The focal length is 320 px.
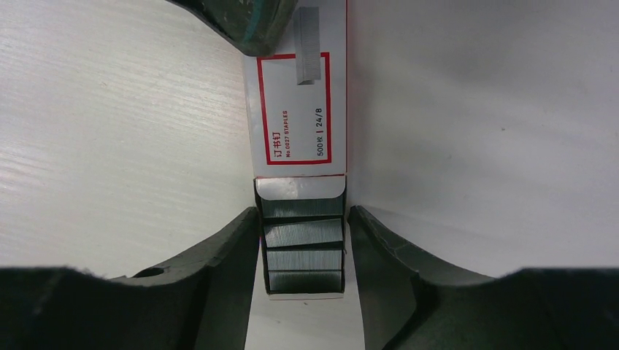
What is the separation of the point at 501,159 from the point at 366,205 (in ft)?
0.21

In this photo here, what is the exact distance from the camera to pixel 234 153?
14.1 centimetres

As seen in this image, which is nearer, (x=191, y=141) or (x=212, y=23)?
(x=212, y=23)

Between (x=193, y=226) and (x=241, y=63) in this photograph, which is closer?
(x=241, y=63)

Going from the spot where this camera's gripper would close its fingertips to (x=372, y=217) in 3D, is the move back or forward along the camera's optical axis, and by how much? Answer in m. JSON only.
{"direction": "back", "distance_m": 0.025}

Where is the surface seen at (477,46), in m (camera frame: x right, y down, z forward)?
(0.067, -0.051, 0.123)

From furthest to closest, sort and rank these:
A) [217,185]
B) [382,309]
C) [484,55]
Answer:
[217,185] → [484,55] → [382,309]

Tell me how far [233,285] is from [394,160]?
8.7cm

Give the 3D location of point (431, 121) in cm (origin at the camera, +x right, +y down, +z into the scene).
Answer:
(5.3, -2.3, 13.5)

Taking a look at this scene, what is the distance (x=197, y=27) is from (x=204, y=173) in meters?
0.06

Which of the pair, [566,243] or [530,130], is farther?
[566,243]

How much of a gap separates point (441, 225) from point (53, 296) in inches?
6.03

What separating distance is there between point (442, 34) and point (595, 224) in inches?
4.85

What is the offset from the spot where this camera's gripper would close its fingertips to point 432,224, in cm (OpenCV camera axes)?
(6.3, 0.7, 0.5)

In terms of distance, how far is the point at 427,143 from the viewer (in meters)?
0.14

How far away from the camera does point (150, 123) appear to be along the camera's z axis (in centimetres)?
13.7

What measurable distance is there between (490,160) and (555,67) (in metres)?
0.04

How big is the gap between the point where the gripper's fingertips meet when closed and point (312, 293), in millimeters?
40

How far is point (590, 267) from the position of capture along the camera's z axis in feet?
0.54

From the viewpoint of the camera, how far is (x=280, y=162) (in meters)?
0.13

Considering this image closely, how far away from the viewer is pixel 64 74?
5.08 inches

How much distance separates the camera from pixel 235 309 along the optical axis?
0.10 meters

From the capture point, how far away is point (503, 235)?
157mm

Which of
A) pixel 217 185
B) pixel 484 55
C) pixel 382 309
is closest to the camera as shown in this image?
pixel 382 309

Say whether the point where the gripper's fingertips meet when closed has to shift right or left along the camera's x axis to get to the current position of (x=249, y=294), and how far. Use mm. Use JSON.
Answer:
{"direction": "left", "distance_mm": 21}

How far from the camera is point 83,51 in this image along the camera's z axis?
0.13 metres

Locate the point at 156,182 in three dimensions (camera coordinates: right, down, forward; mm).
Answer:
(-71, 3, 147)
